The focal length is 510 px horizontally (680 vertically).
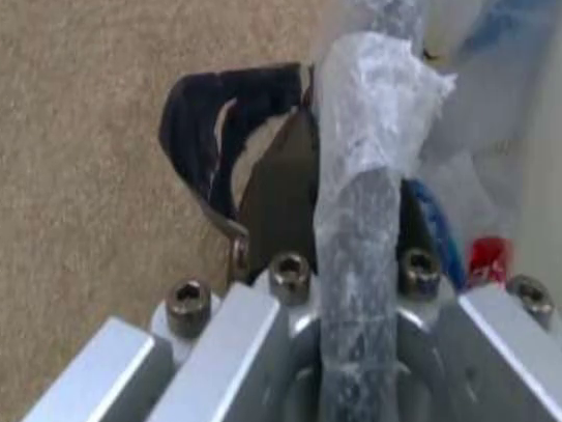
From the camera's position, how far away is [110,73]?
373 mm

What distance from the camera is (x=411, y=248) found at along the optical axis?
0.361ft

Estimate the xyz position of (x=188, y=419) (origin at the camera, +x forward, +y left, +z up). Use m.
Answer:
(0.072, 0.013, -0.021)

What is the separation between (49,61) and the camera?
36.0cm

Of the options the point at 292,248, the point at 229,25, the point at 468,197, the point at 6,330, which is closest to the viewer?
the point at 292,248

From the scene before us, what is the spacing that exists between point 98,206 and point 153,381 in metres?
0.288

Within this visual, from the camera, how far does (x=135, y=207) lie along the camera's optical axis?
360 millimetres

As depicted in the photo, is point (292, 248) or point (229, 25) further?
point (229, 25)

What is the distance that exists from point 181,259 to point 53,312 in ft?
0.285

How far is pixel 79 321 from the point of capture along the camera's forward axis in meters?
0.334

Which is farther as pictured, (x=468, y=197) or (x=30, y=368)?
(x=30, y=368)

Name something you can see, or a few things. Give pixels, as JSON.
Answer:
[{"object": "liner", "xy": [374, 115]}]

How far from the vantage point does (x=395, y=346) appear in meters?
0.100

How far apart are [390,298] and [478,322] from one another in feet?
0.057

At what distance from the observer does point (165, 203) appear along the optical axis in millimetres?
366

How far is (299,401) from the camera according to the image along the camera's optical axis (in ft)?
0.337

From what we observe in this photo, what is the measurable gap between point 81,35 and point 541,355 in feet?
1.203

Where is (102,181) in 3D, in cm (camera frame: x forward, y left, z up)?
(35.6, 12.5, 1.6)
